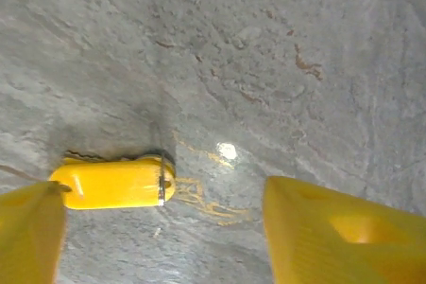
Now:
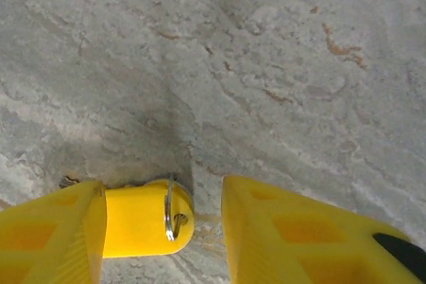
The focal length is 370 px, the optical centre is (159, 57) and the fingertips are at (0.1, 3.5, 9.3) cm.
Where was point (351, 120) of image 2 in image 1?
[303, 116]
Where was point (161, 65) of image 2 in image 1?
[155, 68]
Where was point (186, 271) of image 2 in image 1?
[165, 214]
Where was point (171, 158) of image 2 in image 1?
[159, 139]
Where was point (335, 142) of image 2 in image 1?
[289, 131]
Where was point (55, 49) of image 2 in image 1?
[57, 49]
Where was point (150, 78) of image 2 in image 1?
[146, 78]
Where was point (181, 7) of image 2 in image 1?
[178, 21]
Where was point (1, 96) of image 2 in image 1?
[5, 85]
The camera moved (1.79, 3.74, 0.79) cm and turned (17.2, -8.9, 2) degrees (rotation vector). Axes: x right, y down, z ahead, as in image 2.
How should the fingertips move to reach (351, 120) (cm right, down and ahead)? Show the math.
Same point in image 1: (303, 116)
Lens distortion: small
Corrected for the turn = (303, 116) rotated by (-17.2, 8.9, -2) degrees = (399, 243)
Shift in y = 243 - 120 = 123 px
Pixels from centre = 243 - 57 = 186 px
Depth = (focal length · move down - pixels from centre · move ahead) / shift = (370 · 3.74 - 186 · 0.79) / 123 = (1383.8 - 146.94) / 123 = 1236.86 / 123 = 10.1 cm
Right of the camera = (x - centre x) · depth / focal length = (351 - 159) · 10.1 / 370 = 5.2 cm
Down from the camera = (y - centre y) · depth / focal length = (120 - 57) · 10.1 / 370 = 1.7 cm
Offset = (right, down, depth) - fingertips = (5.2, 1.7, 10.1) - (0.1, 3.5, 9.3) = (5.1, -1.8, 0.8) cm
Would the fingertips close on that exact spot? no
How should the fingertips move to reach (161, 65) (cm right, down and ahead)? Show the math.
Same point in image 1: (155, 68)
Lens distortion: small
Corrected for the turn = (155, 68) rotated by (-17.2, 8.9, -2) degrees = (217, 184)
Shift in y = 184 - 65 = 119 px
Pixels from centre = 184 - 57 = 127 px
Depth = (focal length · move down - pixels from centre · move ahead) / shift = (370 · 3.74 - 127 · 0.79) / 119 = (1383.8 - 100.33) / 119 = 1283.47 / 119 = 10.8 cm
Right of the camera = (x - centre x) · depth / focal length = (161 - 159) · 10.8 / 370 = 0.1 cm
Down from the camera = (y - centre y) · depth / focal length = (65 - 57) · 10.8 / 370 = 0.2 cm
Offset = (right, down, depth) - fingertips = (0.1, 0.2, 10.8) - (0.1, 3.5, 9.3) = (0.0, -3.3, 1.5) cm
Would the fingertips close on that exact spot? no
